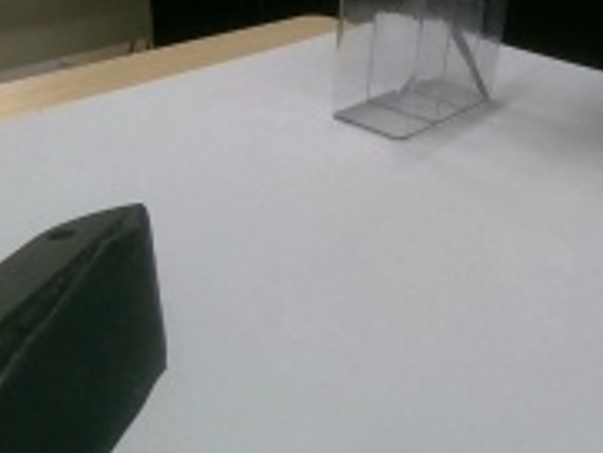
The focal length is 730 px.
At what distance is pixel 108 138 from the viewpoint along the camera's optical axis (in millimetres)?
439

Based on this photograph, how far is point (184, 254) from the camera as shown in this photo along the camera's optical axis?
337mm

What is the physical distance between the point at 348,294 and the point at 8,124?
0.24 m

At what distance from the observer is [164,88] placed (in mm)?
516

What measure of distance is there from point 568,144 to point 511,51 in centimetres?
21.3

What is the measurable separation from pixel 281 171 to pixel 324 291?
0.12 metres

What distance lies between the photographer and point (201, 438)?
0.24 meters

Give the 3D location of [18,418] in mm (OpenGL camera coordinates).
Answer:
(-25, -17, -72)

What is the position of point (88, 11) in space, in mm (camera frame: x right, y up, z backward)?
(-491, 508, -1786)

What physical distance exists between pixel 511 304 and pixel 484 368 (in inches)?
1.82

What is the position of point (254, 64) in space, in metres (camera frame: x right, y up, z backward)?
(-0.034, 0.126, -0.571)

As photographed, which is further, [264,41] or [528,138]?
[264,41]

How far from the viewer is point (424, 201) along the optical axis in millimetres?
389

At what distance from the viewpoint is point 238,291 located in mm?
313

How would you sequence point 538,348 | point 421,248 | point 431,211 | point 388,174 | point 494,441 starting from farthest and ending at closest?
point 388,174
point 431,211
point 421,248
point 538,348
point 494,441

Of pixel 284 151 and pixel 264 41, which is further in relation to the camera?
pixel 264 41

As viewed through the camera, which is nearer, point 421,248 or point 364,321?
point 364,321

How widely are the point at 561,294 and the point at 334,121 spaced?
213 mm

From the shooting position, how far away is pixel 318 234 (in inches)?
14.00

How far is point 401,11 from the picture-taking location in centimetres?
42.4

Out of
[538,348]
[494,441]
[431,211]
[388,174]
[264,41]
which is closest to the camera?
[494,441]

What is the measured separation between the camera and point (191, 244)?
0.34 metres

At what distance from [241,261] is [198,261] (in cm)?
1.8
